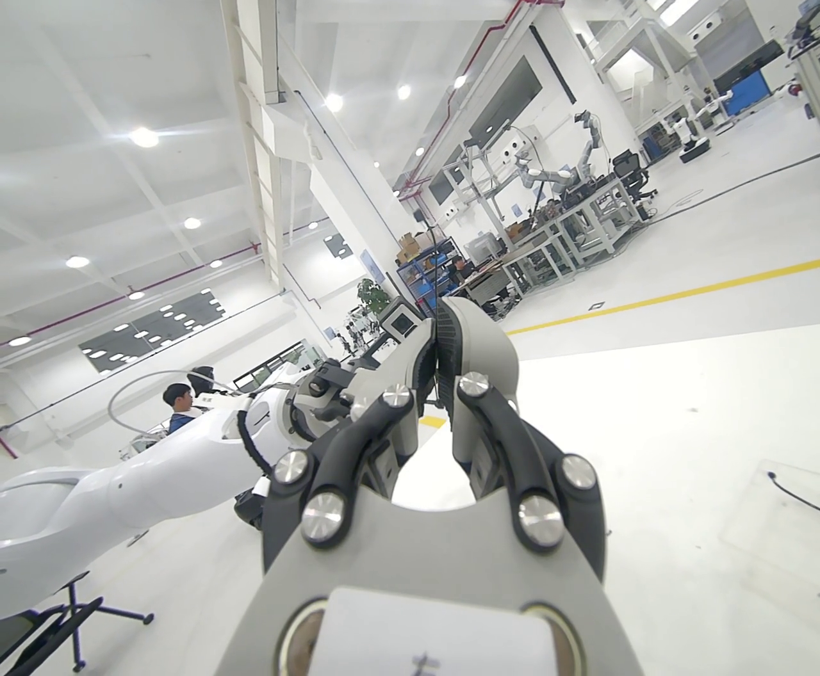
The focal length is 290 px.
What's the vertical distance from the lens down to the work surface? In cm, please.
32.9
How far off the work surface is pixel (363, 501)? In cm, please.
29.8
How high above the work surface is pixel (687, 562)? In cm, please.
0.0
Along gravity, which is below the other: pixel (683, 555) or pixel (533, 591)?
pixel (683, 555)
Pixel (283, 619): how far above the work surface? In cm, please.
29.6
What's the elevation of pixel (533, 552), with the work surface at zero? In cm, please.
27.7
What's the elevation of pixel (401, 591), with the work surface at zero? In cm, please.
28.7
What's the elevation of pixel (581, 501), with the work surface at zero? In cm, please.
27.2
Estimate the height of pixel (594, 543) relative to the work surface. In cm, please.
26.8
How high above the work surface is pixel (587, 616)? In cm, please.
27.0
